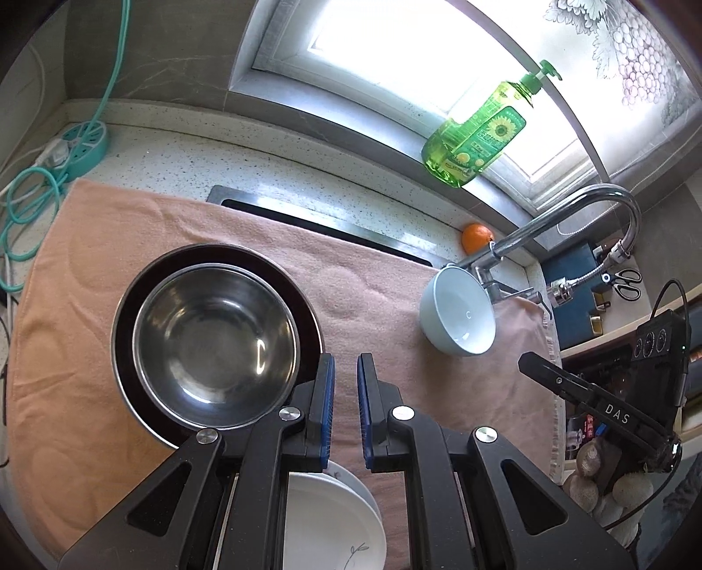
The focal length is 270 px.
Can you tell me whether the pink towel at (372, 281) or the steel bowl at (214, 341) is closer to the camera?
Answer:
The steel bowl.
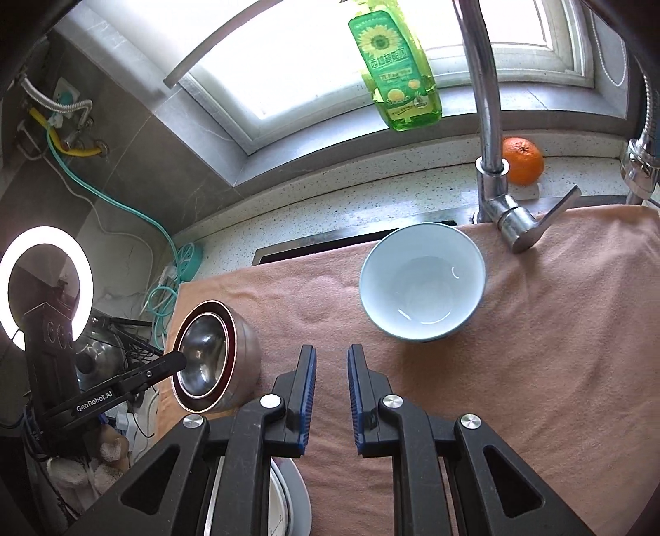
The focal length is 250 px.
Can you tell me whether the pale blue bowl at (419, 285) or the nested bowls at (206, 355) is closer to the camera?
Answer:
The pale blue bowl.
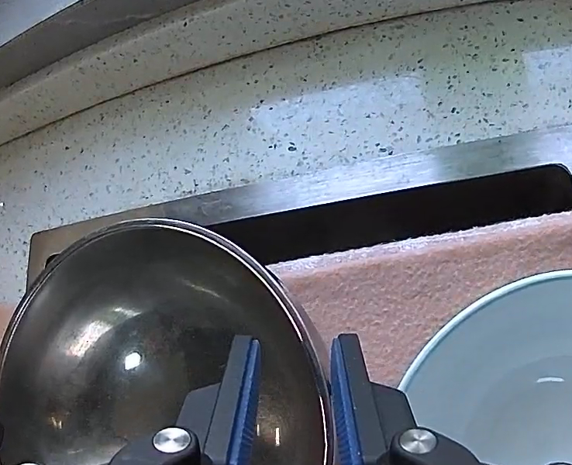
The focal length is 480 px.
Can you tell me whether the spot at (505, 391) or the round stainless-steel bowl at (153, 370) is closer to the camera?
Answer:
The spot at (505, 391).
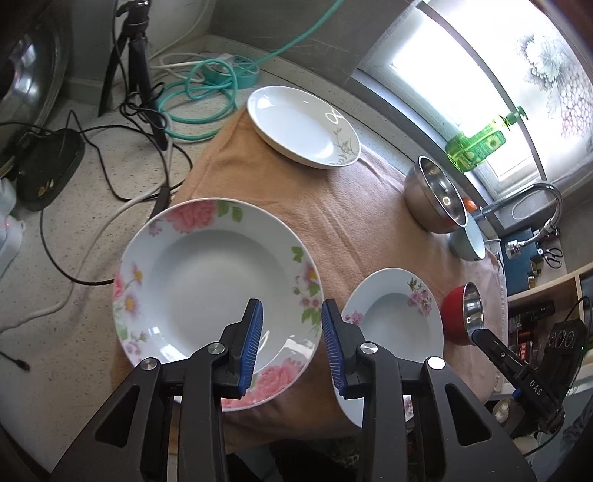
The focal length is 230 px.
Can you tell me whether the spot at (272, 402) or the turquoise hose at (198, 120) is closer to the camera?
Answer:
The spot at (272, 402).
